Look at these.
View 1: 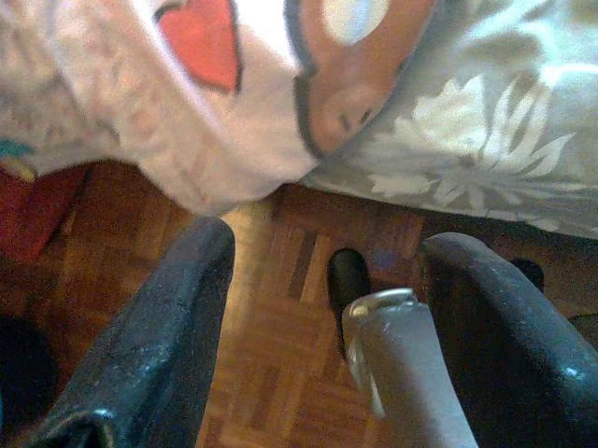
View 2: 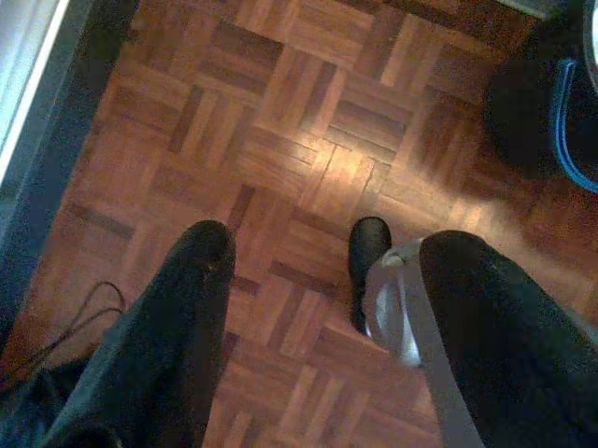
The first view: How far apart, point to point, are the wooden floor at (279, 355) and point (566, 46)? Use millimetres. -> approx 598 millimetres
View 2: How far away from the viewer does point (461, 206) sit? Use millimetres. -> The camera is 630 millimetres from point (461, 206).
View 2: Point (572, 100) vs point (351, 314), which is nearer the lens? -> It's point (572, 100).
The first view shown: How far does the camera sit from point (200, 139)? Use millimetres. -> Maybe 254 millimetres.
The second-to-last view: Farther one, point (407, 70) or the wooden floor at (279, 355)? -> The wooden floor at (279, 355) is farther.
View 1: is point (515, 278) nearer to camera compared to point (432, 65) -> yep
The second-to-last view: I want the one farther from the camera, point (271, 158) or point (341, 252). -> The more distant is point (341, 252).
